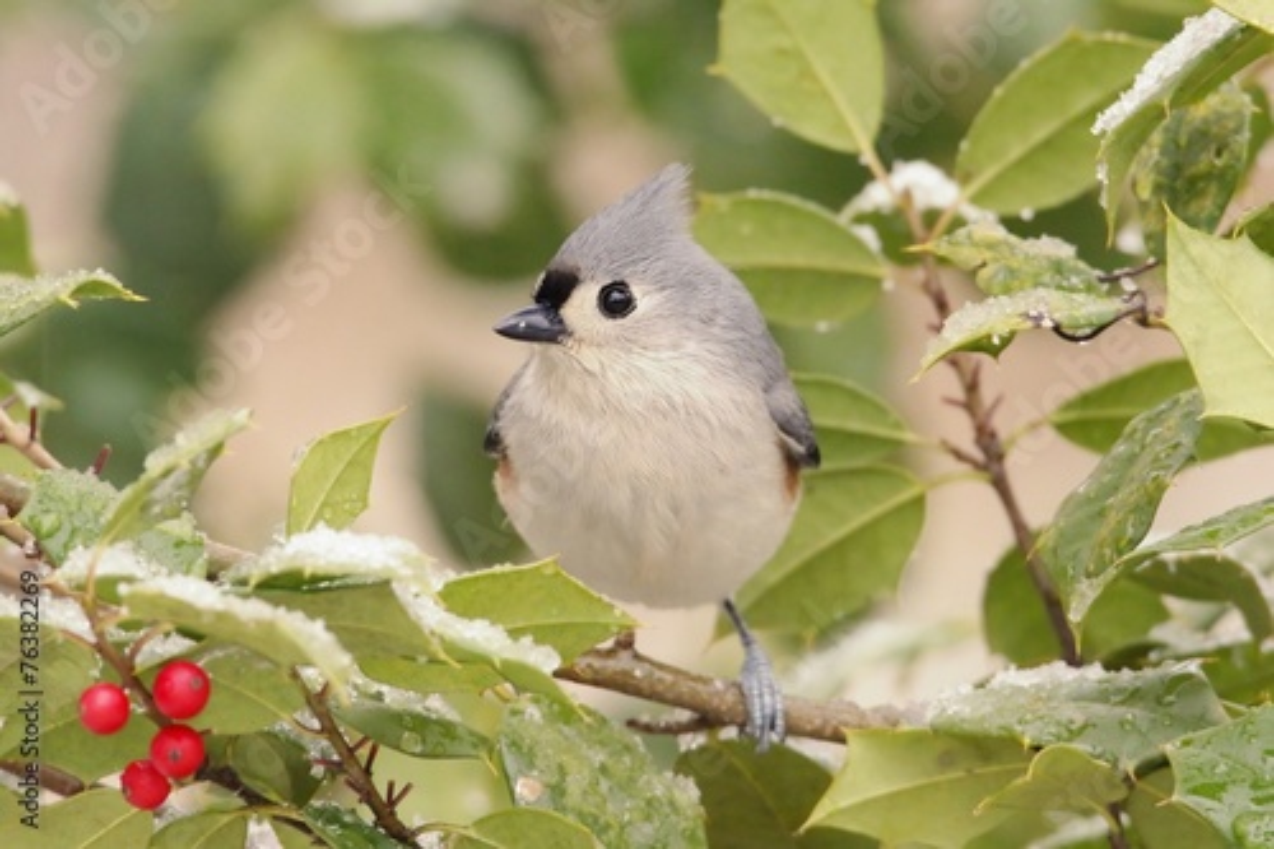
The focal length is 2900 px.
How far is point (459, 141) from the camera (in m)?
0.763
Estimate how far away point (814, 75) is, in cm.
61.7
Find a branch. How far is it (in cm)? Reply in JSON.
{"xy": [717, 697], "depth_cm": 58.6}
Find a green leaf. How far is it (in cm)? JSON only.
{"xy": [1086, 710], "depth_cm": 50.2}
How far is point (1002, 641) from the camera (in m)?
0.636
